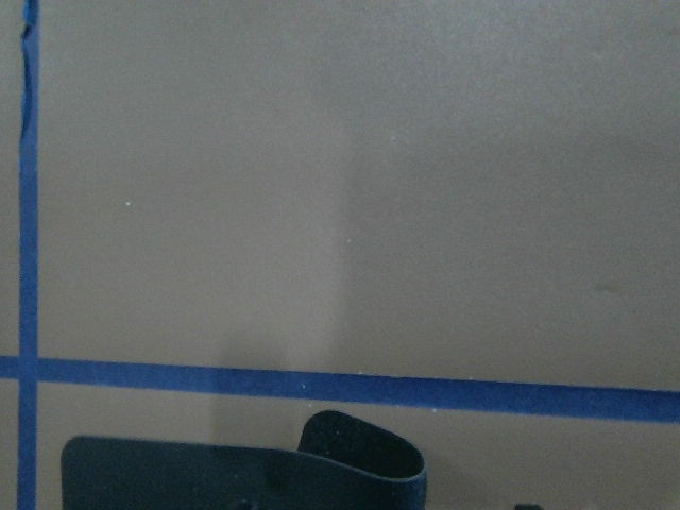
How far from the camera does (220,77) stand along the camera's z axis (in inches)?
7.50

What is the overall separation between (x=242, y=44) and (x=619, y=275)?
0.157m

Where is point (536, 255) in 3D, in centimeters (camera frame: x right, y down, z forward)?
(6.4, 0.1, 16.1)

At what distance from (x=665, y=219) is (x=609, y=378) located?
0.053 m

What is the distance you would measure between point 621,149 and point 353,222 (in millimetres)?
89

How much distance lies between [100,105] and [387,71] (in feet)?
0.396

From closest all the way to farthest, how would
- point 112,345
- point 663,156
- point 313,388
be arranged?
point 663,156 → point 313,388 → point 112,345

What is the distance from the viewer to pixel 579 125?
157 mm

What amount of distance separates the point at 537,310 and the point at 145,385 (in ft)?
0.499

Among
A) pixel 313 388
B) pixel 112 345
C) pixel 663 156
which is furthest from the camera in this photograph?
pixel 112 345

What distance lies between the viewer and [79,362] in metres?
0.206

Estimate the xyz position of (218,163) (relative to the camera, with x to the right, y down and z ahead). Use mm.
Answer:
(-48, -35, 191)

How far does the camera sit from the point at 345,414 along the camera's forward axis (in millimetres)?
178

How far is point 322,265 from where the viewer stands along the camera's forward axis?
180 mm

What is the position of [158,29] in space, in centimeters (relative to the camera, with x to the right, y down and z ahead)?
(-7.4, -9.0, 19.8)

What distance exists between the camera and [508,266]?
163 mm

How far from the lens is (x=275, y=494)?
15.3 centimetres

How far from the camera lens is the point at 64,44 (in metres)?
0.210

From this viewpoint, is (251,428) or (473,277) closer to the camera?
(473,277)

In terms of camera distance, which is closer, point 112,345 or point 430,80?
point 430,80

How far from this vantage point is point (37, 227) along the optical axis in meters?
0.213

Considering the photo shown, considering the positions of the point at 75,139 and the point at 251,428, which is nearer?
the point at 251,428

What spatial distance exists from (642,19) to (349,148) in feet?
0.331
